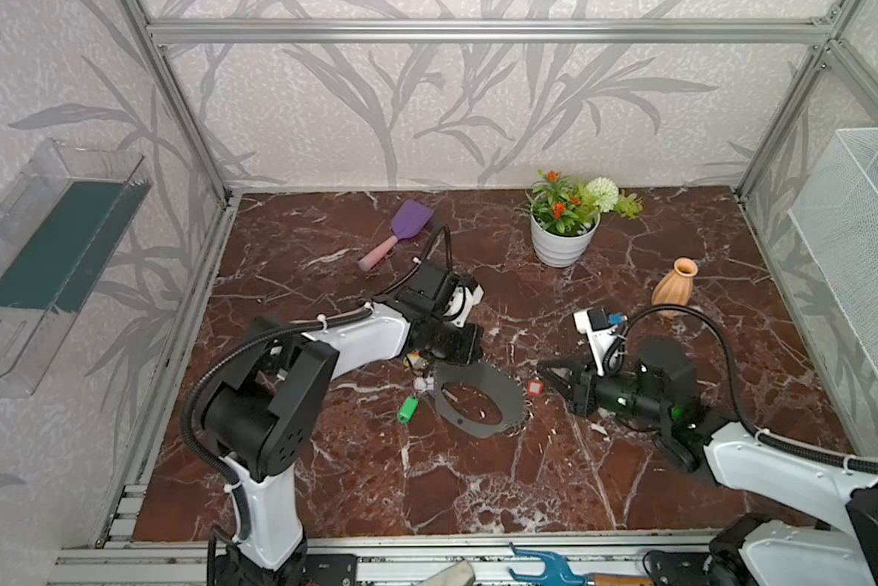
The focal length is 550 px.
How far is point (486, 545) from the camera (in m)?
0.796
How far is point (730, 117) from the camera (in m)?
1.133
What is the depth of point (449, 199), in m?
1.220
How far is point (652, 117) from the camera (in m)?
1.135
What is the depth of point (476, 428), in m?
0.891
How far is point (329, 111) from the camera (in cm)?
111.3
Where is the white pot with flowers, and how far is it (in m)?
(565, 218), 0.994 m
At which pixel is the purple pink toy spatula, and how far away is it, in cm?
(411, 217), 116.3 cm
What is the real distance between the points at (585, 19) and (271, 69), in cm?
58.5
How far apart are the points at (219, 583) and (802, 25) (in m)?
1.257
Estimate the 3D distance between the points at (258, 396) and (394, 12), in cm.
69.9
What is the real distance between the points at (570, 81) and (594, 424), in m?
0.631
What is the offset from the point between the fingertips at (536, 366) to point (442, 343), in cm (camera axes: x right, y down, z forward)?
-14.1, -3.5, -0.2
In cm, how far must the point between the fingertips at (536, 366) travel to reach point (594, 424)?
16.5
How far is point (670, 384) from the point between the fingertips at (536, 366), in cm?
21.7
